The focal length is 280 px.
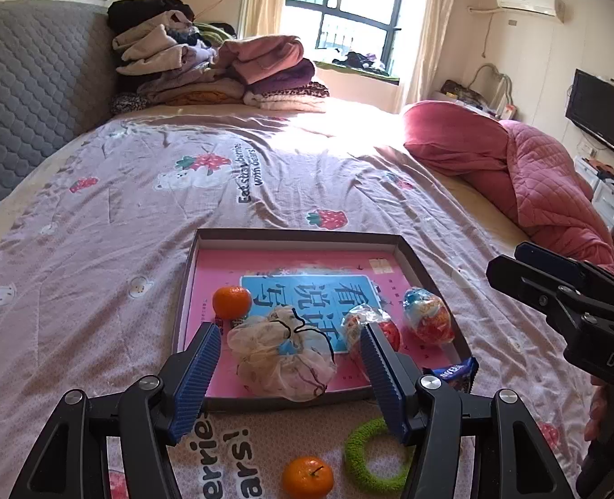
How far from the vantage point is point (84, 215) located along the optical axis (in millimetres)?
349

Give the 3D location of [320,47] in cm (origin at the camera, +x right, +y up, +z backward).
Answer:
(18.8, 240.4, -267.3)

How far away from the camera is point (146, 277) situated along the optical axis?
29.2cm

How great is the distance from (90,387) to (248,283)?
218 mm

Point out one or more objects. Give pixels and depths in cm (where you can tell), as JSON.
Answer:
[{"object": "television", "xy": [606, 115]}, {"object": "shallow box", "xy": [415, 257], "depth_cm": 38.0}, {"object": "wide bed", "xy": [117, 226], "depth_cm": 35.0}, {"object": "bright barred window", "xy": [343, 5]}]

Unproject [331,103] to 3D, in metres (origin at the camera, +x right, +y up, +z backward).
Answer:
(0.135, 0.753, -1.297)

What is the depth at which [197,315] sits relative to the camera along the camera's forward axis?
0.906ft

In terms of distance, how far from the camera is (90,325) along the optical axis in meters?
0.221

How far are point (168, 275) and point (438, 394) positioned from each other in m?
0.316

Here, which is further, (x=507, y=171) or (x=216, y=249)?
(x=507, y=171)

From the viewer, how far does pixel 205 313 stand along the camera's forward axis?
280 mm

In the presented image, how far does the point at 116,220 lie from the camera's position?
0.359 metres

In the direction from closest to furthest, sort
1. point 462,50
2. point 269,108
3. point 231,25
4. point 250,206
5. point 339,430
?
point 339,430 → point 250,206 → point 269,108 → point 231,25 → point 462,50

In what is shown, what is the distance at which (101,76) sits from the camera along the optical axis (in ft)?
2.423

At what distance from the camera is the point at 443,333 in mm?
269

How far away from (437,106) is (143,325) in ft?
3.176

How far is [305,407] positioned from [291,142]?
64.3 cm

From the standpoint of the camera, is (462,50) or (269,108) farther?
(462,50)
